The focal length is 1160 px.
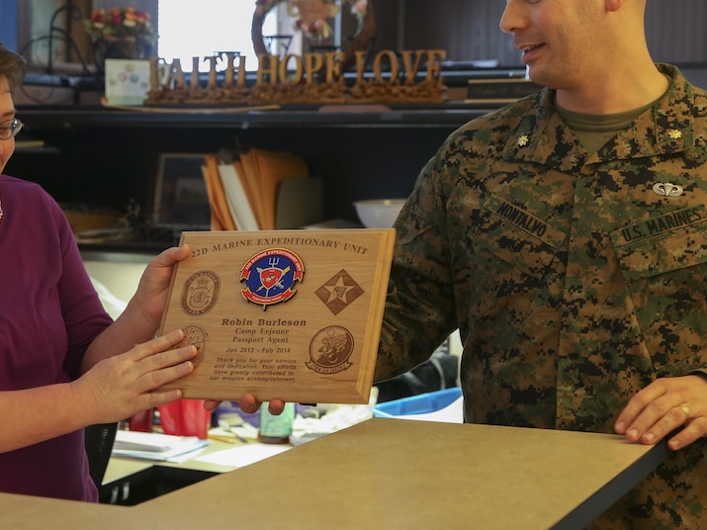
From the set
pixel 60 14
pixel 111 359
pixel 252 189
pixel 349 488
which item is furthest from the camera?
pixel 60 14

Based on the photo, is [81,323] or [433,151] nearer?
[81,323]

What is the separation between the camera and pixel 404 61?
302cm

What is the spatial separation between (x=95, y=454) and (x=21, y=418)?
85 cm

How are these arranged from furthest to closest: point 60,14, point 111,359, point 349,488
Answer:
point 60,14 > point 111,359 > point 349,488

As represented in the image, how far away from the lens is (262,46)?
10.8 ft

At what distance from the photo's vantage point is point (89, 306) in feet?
6.18

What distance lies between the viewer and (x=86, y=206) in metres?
3.48

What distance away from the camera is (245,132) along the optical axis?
3424 millimetres

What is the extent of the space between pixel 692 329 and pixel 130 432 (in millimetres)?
1655

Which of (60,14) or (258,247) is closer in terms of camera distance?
(258,247)

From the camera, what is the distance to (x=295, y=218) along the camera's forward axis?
10.6ft

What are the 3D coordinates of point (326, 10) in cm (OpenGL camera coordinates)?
(-8, 75, -341)

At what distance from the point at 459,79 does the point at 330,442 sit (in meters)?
1.95

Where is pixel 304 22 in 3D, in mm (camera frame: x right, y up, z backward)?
(-145, 711, -3404)

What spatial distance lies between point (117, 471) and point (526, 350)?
1.21 m

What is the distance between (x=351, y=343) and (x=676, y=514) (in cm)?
57

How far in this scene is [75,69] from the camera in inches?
225

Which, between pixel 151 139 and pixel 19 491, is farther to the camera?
pixel 151 139

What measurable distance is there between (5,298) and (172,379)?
0.31m

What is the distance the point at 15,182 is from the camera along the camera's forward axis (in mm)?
1878

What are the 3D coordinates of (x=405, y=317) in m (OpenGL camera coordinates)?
(0.09, -0.09, -1.92)

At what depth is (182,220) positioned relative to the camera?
333 centimetres
